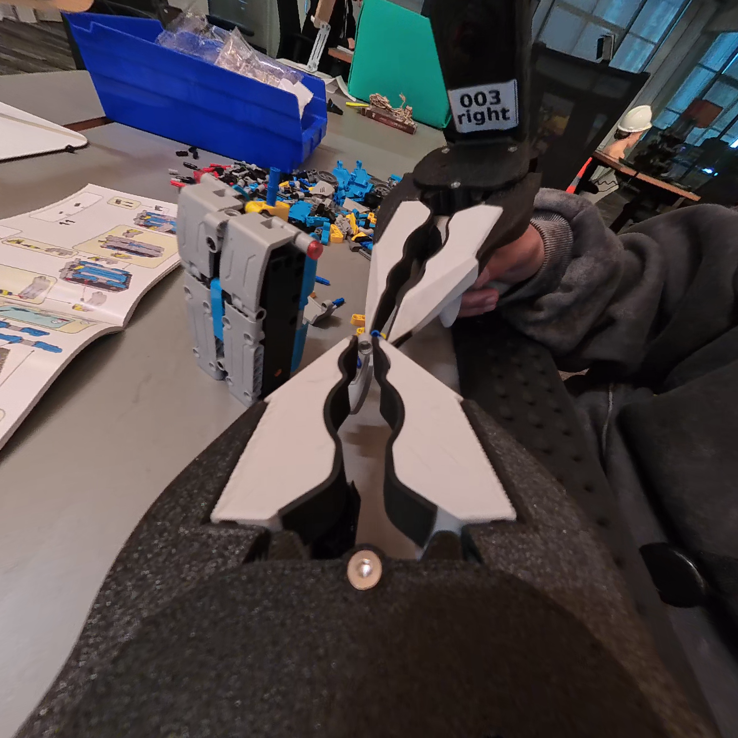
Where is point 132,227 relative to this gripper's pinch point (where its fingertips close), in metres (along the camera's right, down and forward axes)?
(-0.222, -0.118, 0.138)

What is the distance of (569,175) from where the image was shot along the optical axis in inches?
43.30

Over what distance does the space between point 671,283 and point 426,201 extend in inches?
10.23

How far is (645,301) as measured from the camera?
29.0cm

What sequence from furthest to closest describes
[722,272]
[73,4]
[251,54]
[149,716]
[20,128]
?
[251,54]
[20,128]
[73,4]
[722,272]
[149,716]

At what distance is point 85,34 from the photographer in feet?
1.233

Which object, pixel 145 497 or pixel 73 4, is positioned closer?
pixel 145 497

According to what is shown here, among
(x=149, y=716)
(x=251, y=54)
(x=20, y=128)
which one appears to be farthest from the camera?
(x=251, y=54)

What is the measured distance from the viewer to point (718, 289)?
25.6cm

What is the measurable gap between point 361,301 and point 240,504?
269mm

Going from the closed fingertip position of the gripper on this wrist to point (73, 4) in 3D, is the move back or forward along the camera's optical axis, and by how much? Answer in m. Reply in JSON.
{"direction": "forward", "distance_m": 0.157}

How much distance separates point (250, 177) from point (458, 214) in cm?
37.6

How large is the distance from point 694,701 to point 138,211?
0.515 m

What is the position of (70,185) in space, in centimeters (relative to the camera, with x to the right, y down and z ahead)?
(-30.1, -18.5, 31.2)

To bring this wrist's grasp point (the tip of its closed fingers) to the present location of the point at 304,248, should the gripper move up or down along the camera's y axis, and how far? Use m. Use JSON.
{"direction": "up", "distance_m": 0.039}

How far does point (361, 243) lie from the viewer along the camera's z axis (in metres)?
0.390

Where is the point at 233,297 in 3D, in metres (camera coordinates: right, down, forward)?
(-0.066, -0.035, 0.151)

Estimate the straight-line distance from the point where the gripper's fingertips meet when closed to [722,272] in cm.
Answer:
31.3

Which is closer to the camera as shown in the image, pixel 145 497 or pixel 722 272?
pixel 145 497

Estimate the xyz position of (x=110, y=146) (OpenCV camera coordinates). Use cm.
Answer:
(-32.9, -28.4, 39.5)

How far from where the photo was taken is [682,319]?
0.280 metres

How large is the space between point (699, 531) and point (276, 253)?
0.310m

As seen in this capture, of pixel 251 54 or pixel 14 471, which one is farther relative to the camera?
pixel 251 54

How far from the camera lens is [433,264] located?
16.5 cm

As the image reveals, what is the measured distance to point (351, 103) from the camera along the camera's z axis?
1041mm

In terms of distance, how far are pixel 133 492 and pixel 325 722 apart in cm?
16.4

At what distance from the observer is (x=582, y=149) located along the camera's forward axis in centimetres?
107.1
